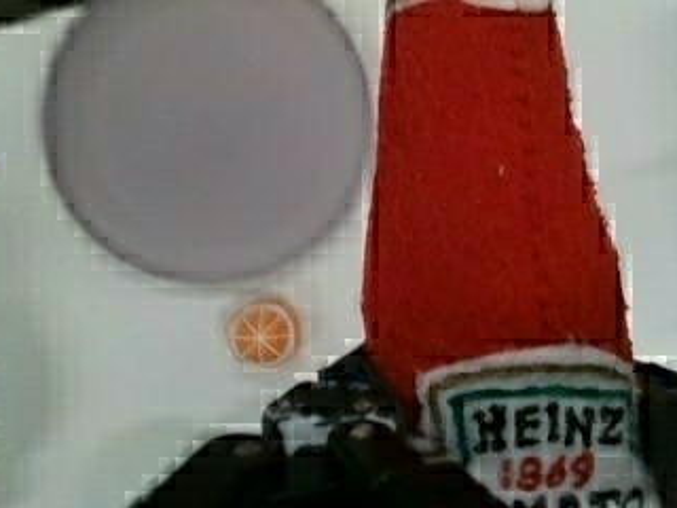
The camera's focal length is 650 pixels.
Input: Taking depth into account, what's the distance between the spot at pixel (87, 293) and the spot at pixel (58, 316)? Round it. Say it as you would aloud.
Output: Three centimetres.
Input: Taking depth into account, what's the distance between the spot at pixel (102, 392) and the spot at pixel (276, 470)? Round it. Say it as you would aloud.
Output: Forty-two centimetres.
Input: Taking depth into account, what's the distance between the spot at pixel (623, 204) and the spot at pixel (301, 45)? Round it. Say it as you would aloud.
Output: Twenty-six centimetres.
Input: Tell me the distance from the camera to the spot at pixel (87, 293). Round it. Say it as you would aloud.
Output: Forty-nine centimetres.
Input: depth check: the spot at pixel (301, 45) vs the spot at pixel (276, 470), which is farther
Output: The spot at pixel (301, 45).
